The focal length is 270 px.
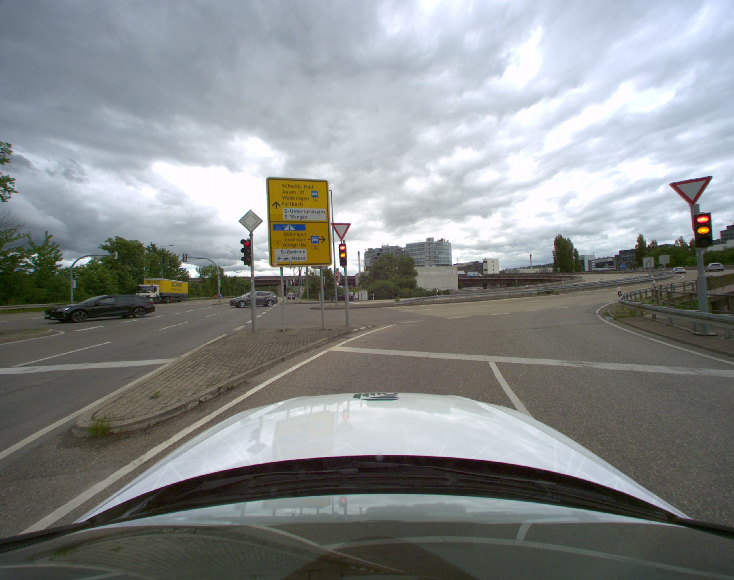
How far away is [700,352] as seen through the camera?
608cm

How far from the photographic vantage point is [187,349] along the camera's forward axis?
24.6 feet

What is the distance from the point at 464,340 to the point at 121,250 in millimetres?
52496

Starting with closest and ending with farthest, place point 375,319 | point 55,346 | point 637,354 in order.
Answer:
1. point 637,354
2. point 55,346
3. point 375,319

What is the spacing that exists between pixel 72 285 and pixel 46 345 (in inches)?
1340

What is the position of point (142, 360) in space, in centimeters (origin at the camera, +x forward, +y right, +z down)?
(640, -536, 165)

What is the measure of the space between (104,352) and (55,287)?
3497 cm

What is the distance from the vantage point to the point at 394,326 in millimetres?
11563

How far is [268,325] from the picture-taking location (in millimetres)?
13031

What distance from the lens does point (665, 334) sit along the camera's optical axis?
7809 mm

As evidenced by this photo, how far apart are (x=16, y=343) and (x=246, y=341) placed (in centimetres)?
809

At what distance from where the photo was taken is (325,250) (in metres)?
10.4

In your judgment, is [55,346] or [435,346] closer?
[435,346]

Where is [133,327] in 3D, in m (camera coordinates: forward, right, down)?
(12.86, -11.18, 1.80)

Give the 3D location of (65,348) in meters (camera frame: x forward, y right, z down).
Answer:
(7.90, -8.82, 1.70)

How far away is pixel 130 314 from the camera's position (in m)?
16.9

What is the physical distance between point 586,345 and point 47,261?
46294 mm

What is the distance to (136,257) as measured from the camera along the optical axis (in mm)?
44469

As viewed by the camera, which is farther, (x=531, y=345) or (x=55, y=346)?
(x=55, y=346)

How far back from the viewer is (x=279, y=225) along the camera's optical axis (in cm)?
1001

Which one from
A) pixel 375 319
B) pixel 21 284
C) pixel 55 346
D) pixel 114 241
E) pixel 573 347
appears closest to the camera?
pixel 573 347

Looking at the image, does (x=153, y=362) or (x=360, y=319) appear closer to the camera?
(x=153, y=362)

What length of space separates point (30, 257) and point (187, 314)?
21313mm
